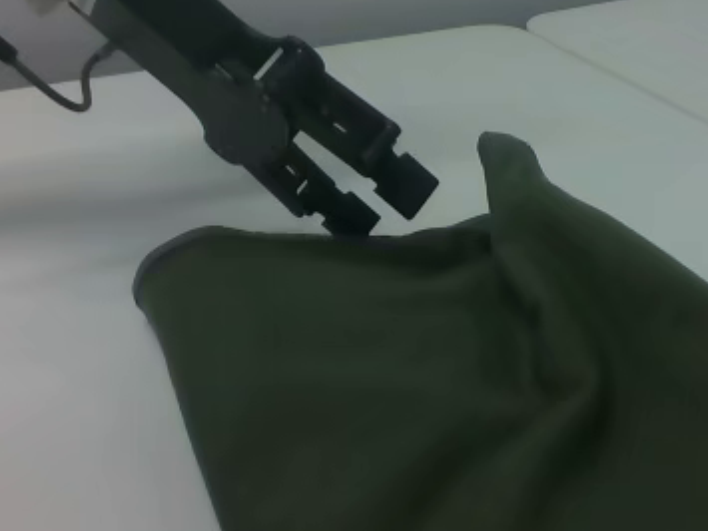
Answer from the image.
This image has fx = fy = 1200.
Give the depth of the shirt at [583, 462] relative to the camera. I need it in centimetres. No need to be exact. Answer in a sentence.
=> Looking through the camera, the shirt at [583, 462] is about 38 centimetres away.
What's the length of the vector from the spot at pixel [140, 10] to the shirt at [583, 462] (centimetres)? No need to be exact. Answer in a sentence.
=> Going straight from the spot at pixel [140, 10] to the shirt at [583, 462] covers 25 centimetres.
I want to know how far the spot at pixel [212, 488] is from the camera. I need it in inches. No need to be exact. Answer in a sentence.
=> The spot at pixel [212, 488] has a depth from the camera of 15 inches.
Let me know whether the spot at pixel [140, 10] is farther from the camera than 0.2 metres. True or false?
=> True
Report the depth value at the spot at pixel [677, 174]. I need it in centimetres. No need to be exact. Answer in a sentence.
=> Looking through the camera, the spot at pixel [677, 174] is about 59 centimetres away.
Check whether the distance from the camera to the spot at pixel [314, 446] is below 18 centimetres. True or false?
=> False
